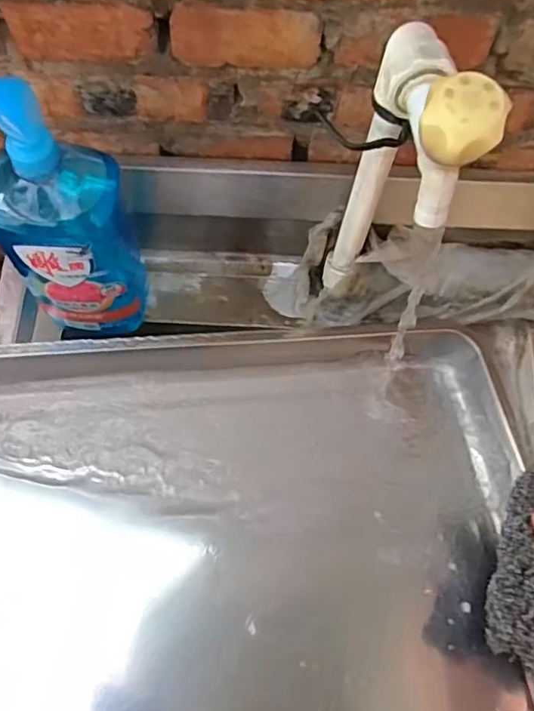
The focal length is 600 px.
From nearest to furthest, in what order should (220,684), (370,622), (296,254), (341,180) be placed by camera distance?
1. (220,684)
2. (370,622)
3. (341,180)
4. (296,254)

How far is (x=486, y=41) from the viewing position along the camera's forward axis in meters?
0.462

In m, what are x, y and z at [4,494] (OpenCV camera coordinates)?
(-0.215, 0.114, 0.475)

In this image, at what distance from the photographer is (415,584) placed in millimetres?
532

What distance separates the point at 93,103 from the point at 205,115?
0.325 ft

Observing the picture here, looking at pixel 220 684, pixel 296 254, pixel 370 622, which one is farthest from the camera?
pixel 296 254

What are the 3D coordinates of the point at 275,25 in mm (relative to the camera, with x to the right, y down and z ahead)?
(5, -241, 453)

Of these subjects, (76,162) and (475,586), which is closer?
(76,162)

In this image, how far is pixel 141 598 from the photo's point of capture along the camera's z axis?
0.483 m

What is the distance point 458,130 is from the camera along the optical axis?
0.331 m

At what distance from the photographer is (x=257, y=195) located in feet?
2.034

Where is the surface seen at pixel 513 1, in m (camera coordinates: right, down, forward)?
(0.168, -0.243, 0.438)

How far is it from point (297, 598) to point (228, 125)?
42.3cm

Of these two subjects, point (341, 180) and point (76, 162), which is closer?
point (76, 162)

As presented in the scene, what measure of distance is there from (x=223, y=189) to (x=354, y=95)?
0.165 metres

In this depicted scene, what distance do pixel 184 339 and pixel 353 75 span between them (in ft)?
0.840

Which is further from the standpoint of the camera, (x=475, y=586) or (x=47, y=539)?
(x=475, y=586)

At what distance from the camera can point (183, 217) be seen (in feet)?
2.203

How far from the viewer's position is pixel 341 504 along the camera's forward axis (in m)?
0.549

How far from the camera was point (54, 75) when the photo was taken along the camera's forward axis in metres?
0.493

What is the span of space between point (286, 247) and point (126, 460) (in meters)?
0.301

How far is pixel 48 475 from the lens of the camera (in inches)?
19.60

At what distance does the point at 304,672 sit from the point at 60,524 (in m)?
0.232
